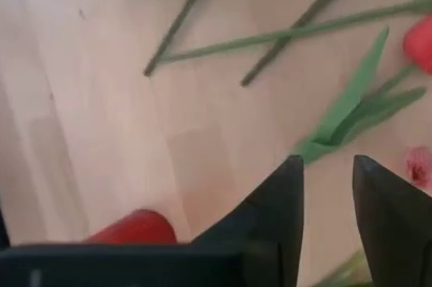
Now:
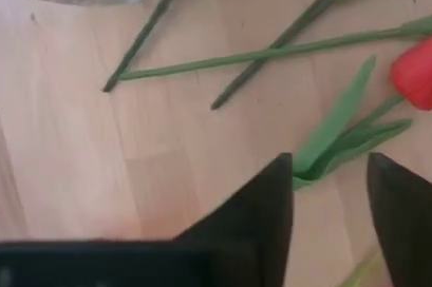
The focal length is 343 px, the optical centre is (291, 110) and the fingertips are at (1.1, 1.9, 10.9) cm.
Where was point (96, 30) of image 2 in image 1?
[136, 21]
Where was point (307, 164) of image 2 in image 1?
[330, 131]
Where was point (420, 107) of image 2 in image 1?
out of view
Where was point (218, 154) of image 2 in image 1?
[248, 127]
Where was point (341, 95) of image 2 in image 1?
[358, 67]
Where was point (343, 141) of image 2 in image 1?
[361, 110]
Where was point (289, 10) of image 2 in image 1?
out of view
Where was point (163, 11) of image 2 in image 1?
[194, 0]
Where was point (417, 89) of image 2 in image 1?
[429, 57]
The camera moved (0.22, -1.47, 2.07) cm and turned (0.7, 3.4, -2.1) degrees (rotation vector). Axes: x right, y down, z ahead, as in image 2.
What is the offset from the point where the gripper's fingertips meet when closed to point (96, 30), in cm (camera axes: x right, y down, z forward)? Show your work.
In image 1: (136, 21)
Lens distortion: small
With the camera's turn undone = (136, 21) rotated by (-0.7, -3.4, 2.1) degrees = (115, 17)
Parallax in x = 115 − 96 = 19 px
Pixels from centre = 115 − 291 = -176 px
Depth = (focal length × move right − pixels from centre × move ahead) ÷ parallax = (343 × 0.22 − (-176) × 2.07) ÷ 19 = (75.46 − (-364.32)) ÷ 19 = 439.78 ÷ 19 = 23.1 cm
Right of the camera = (x − centre x) × depth ÷ focal length = (96 − 291) × 23.1 ÷ 343 = -13.1 cm
Down from the camera = (y − centre y) × depth ÷ focal length = (30 − 110) × 23.1 ÷ 343 = -5.4 cm
Offset = (right, down, depth) − fingertips = (-13.1, -5.4, 23.1) − (1.1, 1.9, 10.9) = (-14.2, -7.3, 12.2) cm
If I closed now, would that point be between the fingertips? no
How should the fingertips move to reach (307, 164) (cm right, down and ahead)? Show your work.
In image 1: (330, 131)
Lens distortion: small
With the camera's turn undone = (330, 131) rotated by (-0.7, -3.4, 2.1) degrees = (309, 136)
Parallax in y = 136 − 164 = -28 px
Pixels from centre = 136 − 110 = 26 px
Depth = (focal length × move down − pixels from centre × move ahead) ÷ parallax = (343 × (-1.47) − 26 × 2.07) ÷ (-28) = (-504.21 − 53.82) ÷ (-28) = -558.03 ÷ (-28) = 19.9 cm
Right of the camera = (x − centre x) × depth ÷ focal length = (307 − 291) × 19.9 ÷ 343 = 0.9 cm
Down from the camera = (y − centre y) × depth ÷ focal length = (164 − 110) × 19.9 ÷ 343 = 3.1 cm
Offset = (right, down, depth) − fingertips = (0.9, 3.1, 19.9) − (1.1, 1.9, 10.9) = (-0.2, 1.2, 9.0) cm
If I closed now, would that point be between the fingertips? no
